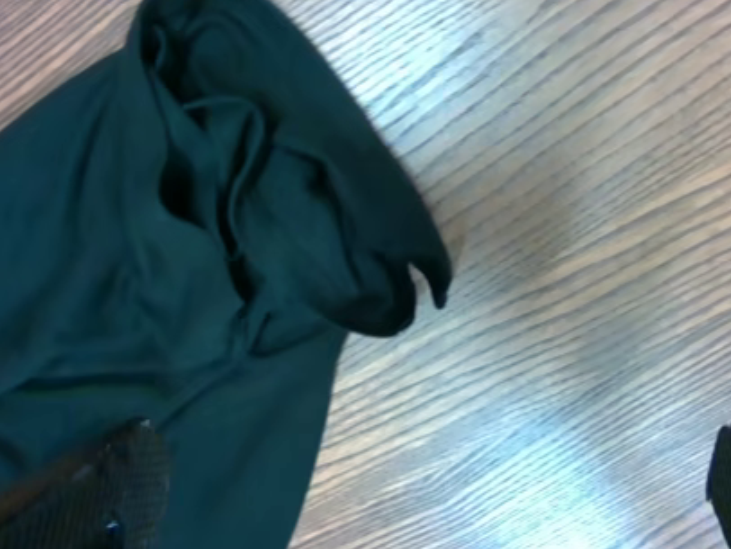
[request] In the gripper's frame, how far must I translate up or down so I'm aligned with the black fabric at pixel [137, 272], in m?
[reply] Down 0.061 m
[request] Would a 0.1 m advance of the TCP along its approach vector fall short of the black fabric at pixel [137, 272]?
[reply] Yes
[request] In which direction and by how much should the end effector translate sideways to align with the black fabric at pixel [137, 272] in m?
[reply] Left 0.146 m
